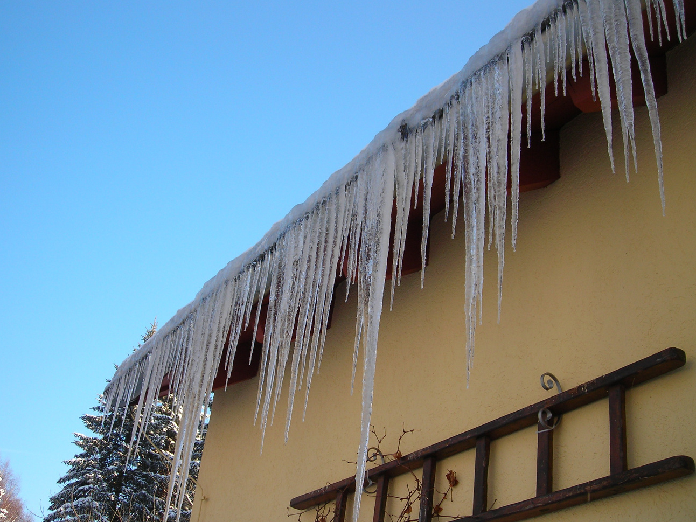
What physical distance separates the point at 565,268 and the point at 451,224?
733 millimetres

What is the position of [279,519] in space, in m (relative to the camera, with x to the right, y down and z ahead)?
(-0.36, 1.37, 3.15)

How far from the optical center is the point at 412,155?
2.10 metres

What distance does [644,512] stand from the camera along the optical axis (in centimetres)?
157

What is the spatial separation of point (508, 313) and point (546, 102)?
80 cm

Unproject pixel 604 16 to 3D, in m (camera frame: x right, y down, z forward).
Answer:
(0.69, -0.65, 1.62)

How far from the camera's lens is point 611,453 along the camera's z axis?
5.53 ft

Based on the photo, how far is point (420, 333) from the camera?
8.98 feet

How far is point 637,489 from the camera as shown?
5.26 feet

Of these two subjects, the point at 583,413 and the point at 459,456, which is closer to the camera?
the point at 583,413

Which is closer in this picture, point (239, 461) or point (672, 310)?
point (672, 310)

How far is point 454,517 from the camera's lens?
214cm

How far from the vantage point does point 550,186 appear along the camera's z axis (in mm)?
2372

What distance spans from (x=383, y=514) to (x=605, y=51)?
188cm

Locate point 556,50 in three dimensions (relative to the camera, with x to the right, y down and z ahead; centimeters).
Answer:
(61, -61, 176)

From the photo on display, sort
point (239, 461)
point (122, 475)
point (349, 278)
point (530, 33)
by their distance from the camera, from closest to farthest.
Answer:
point (530, 33) < point (349, 278) < point (239, 461) < point (122, 475)

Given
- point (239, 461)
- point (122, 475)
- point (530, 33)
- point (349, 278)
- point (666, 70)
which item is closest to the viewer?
point (530, 33)

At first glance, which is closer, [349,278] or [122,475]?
[349,278]

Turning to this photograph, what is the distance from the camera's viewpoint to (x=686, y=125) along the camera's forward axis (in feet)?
6.35

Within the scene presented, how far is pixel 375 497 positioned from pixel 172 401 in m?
9.60

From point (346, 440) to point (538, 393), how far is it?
1.16 metres

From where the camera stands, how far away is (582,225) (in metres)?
2.16

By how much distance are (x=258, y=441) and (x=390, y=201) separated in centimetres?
215
